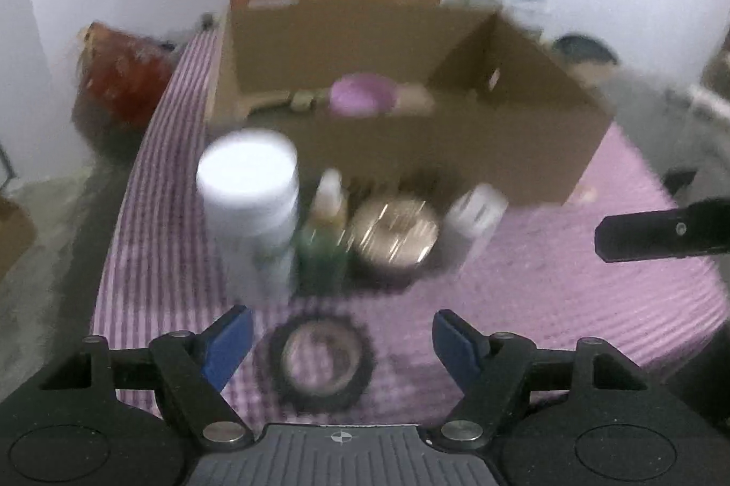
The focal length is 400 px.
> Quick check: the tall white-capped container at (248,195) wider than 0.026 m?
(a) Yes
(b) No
(a) Yes
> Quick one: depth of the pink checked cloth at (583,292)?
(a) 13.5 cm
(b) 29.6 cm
(b) 29.6 cm
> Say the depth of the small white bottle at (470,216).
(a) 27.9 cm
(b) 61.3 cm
(a) 27.9 cm
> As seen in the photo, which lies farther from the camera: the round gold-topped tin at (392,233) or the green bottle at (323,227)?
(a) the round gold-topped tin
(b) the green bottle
(a) the round gold-topped tin
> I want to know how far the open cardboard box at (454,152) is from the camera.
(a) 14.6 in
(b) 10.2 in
(b) 10.2 in
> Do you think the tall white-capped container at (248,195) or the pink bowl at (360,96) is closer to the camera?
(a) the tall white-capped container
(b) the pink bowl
(a) the tall white-capped container
